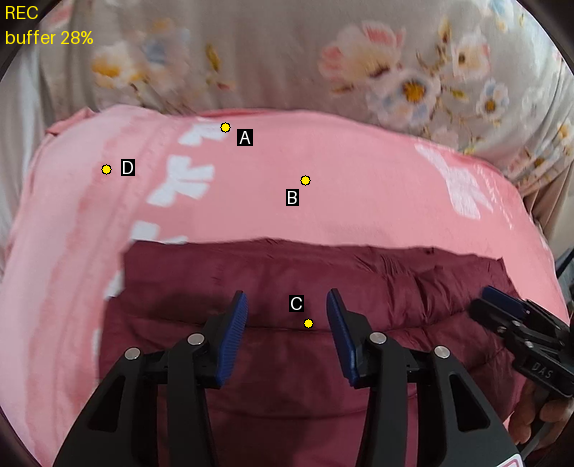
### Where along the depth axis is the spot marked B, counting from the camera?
35.3 cm

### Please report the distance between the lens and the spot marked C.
16.5 cm

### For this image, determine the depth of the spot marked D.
26.5 cm

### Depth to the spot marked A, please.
40.6 cm

